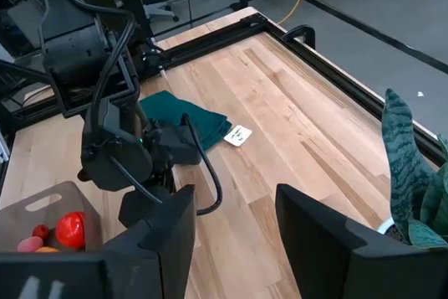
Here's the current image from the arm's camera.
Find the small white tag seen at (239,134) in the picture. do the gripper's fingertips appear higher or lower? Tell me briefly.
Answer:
The gripper's fingertips are lower in the picture.
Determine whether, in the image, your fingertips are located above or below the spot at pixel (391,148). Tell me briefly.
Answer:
The fingertips appear below the spot at pixel (391,148) in the image.
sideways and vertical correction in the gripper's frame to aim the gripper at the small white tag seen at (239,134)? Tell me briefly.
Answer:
Move 37 mm right and 104 mm down.
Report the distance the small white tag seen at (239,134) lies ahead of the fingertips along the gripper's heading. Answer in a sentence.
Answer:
Projected onto the approach axis, the distance from the fingertips to the small white tag seen at (239,134) comes to 403 mm.
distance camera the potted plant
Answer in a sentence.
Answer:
In camera coordinates, the potted plant has a depth of 225 mm.
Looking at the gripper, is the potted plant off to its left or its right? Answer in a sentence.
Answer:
In this image, the potted plant sits on the gripper's right.
